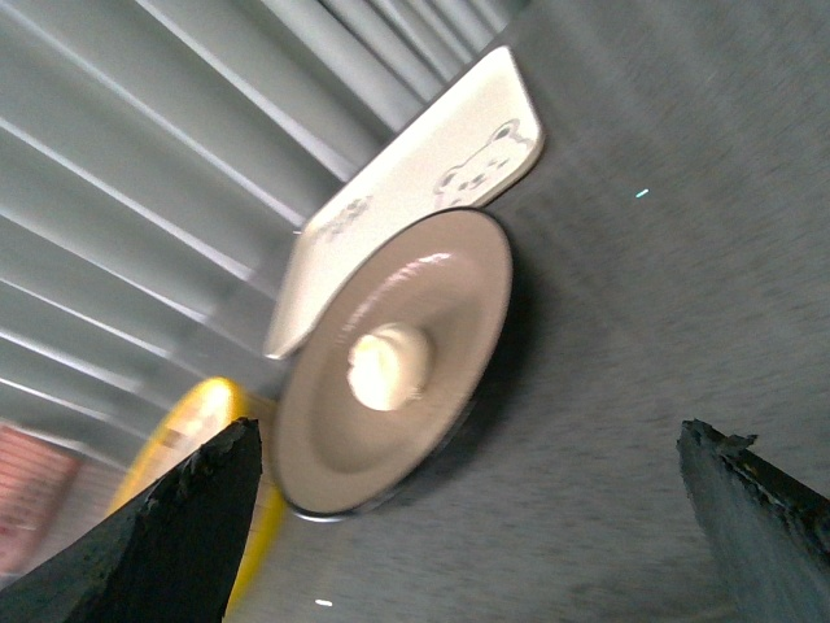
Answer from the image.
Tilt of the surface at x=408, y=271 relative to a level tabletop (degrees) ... 31 degrees
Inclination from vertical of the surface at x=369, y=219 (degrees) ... 89 degrees
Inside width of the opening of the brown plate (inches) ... 7.8 inches
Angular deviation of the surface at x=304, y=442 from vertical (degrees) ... 64 degrees
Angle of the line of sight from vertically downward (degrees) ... 61 degrees
